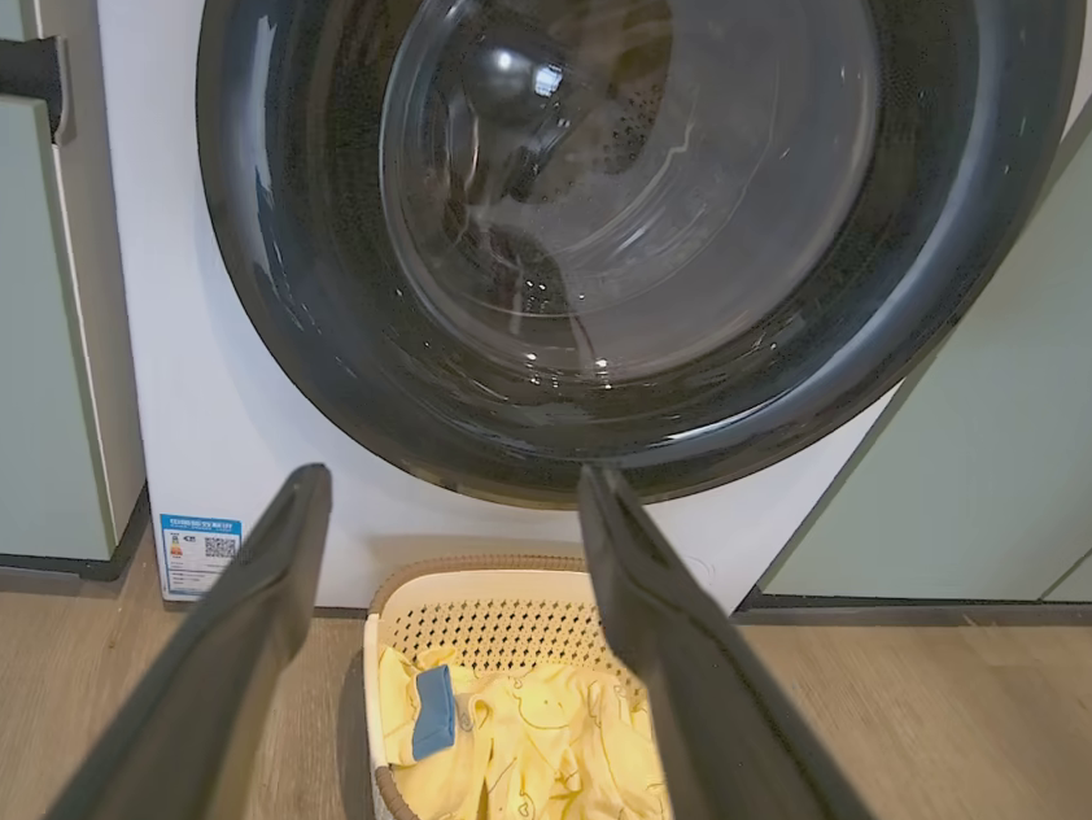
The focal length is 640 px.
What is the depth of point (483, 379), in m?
0.458
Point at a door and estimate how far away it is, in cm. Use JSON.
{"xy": [306, 264], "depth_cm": 39.2}
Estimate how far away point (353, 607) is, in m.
0.643
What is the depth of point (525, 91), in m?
0.388
